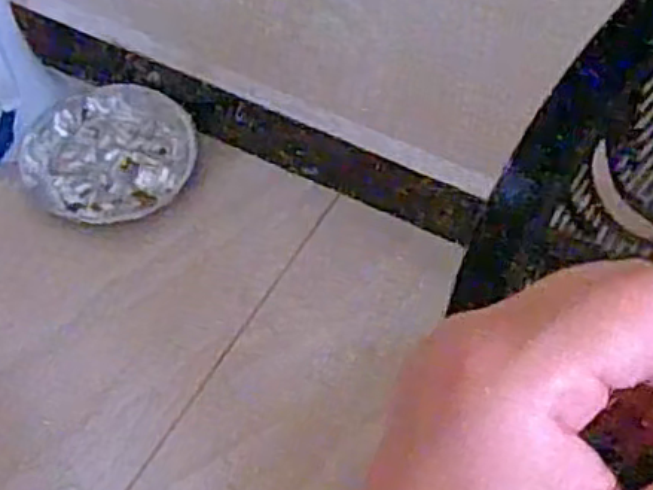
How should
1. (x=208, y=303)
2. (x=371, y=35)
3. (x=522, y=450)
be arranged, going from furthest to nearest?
1. (x=208, y=303)
2. (x=371, y=35)
3. (x=522, y=450)

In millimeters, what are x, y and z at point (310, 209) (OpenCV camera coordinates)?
(-16, -35, 882)

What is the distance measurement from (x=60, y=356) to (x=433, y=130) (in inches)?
15.58

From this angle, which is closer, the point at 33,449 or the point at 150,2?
the point at 33,449

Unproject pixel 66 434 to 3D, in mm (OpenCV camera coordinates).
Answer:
(-229, 166, 779)

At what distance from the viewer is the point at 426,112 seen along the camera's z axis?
2.422 ft

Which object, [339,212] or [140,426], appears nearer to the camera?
[140,426]

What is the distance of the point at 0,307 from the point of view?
0.844m

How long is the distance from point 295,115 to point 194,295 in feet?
0.640

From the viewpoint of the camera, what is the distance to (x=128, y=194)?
0.906m

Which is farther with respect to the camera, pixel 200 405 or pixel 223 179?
pixel 223 179

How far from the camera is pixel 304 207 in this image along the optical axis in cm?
88.5

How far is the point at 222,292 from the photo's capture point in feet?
2.795

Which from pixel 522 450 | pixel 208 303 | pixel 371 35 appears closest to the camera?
pixel 522 450

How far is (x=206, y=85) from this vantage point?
35.49 inches

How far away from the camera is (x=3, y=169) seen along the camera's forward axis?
2.964 ft

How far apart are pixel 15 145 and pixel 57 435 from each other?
0.308 m

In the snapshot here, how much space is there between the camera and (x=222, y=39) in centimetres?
85.8

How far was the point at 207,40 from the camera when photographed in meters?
0.867

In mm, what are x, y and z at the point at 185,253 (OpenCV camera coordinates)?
(-139, 9, 880)

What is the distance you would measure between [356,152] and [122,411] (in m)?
0.311

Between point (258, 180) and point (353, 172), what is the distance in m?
0.130

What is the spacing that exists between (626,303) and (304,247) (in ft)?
2.223
